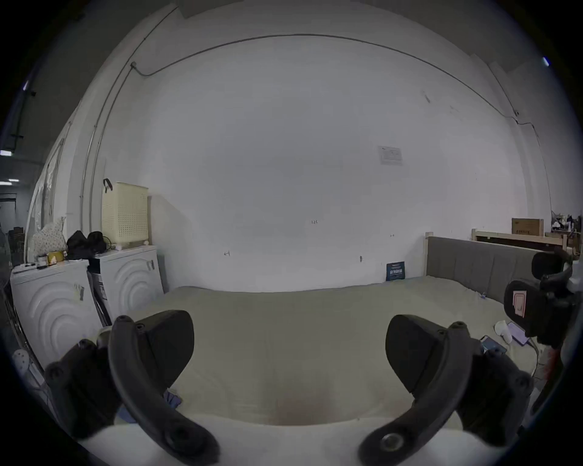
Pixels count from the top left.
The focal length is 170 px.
Prompt: The spot at 249,377 or the spot at 342,248: which one is farther away from the camera?
Response: The spot at 342,248

Prompt: Estimate the distance between the camera and the spot at 218,224.
Response: 118.8 cm

Prompt: If you stretched a string from the spot at 140,216 straight to the spot at 249,377, how long would it be?
Response: 139.8 cm

Prompt: How much distance separates the camera from the spot at 404,179?
Response: 116.0 cm

Prompt: In this picture, how far from the camera is the spot at 431,238?
Response: 104.6 cm

Prompt: Work out how far the spot at 373,160 is from the camera's viewpoint.
Response: 115.5 cm

